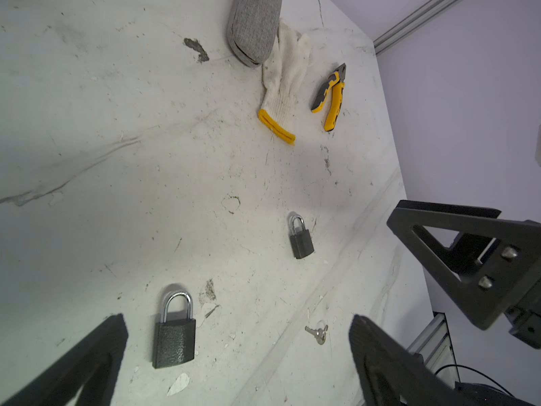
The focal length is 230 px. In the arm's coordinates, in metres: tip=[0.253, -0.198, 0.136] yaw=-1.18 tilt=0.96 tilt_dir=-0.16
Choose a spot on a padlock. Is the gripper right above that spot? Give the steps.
Padlock: pixel (175, 333)
Where the gripper would land: (150, 306)
Offset right in the picture ≈ 0.017 m
Offset up in the picture ≈ -0.018 m
Picture right, in the arm's axes = (cos(yaw), sin(yaw)) = (cos(-1.18), sin(-1.18)) = (0.381, -0.925)
Picture up, in the arm's axes = (-sin(yaw), cos(yaw)) = (0.925, 0.381)
Move = offset right × picture right + offset up × picture up = 0.017 × (0.381, -0.925) + (-0.018) × (0.925, 0.381) = (-0.010, -0.023) m
New position = tip + move = (0.253, -0.198) + (-0.010, -0.023) = (0.243, -0.221) m
Distance to move = √((-0.010)² + (-0.023)²) = 0.025 m
Lined up (within 0.02 m)? 0.025 ≥ 0.02, so no
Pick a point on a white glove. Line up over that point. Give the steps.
White glove: pixel (285, 65)
Where the gripper would land: (150, 306)
Offset right in the picture ≈ 0.153 m
Offset up in the picture ≈ 0.297 m
Picture right, in the arm's axes = (cos(yaw), sin(yaw)) = (cos(-1.18), sin(-1.18)) = (0.381, -0.925)
Picture up, in the arm's axes = (-sin(yaw), cos(yaw)) = (0.925, 0.381)
Move = offset right × picture right + offset up × picture up = 0.153 × (0.381, -0.925) + 0.297 × (0.925, 0.381) = (0.333, -0.028) m
New position = tip + move = (0.253, -0.198) + (0.333, -0.028) = (0.586, -0.226) m
Distance to move = √(0.333² + (-0.028)²) = 0.334 m
Already lined up (within 0.02 m)? 0.334 ≥ 0.02, so no
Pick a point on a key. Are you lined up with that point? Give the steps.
Key: pixel (319, 333)
Where the gripper would land: (150, 306)
Offset right in the picture ≈ 0.216 m
Offset up in the picture ≈ -0.045 m
Picture right, in the arm's axes = (cos(yaw), sin(yaw)) = (cos(-1.18), sin(-1.18)) = (0.381, -0.925)
Picture up, in the arm's axes = (-sin(yaw), cos(yaw)) = (0.925, 0.381)
Move = offset right × picture right + offset up × picture up = 0.216 × (0.381, -0.925) + (-0.045) × (0.925, 0.381) = (0.041, -0.217) m
New position = tip + move = (0.253, -0.198) + (0.041, -0.217) = (0.294, -0.415) m
Distance to move = √(0.041² + (-0.217)²) = 0.221 m
Lined up (within 0.02 m)? 0.221 ≥ 0.02, so no
